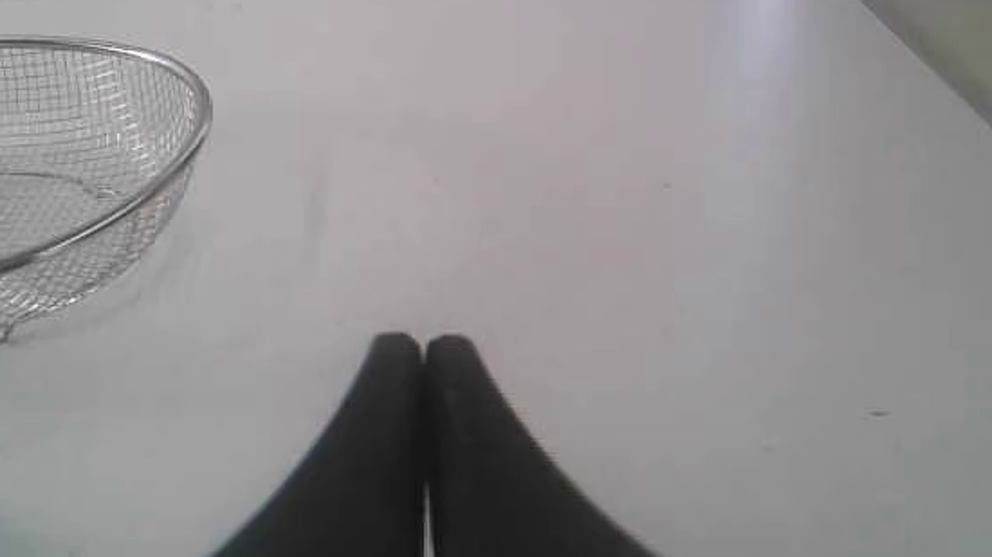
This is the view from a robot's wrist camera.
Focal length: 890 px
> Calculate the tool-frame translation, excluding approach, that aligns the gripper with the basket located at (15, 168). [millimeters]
left by 209mm and down by 93mm
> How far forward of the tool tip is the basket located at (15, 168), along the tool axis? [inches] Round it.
14in
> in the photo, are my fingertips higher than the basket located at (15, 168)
no
